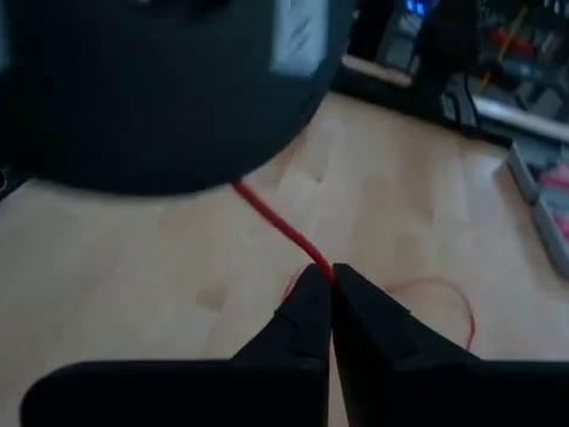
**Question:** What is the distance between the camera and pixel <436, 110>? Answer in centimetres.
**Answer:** 58.1cm

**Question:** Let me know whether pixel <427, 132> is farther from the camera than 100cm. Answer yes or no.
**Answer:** no

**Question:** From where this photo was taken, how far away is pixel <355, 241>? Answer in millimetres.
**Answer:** 365mm

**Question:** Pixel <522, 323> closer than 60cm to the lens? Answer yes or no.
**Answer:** yes

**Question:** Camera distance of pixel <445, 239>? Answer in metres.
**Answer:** 0.395m

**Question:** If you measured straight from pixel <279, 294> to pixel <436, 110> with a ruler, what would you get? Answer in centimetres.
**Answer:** 42.6cm

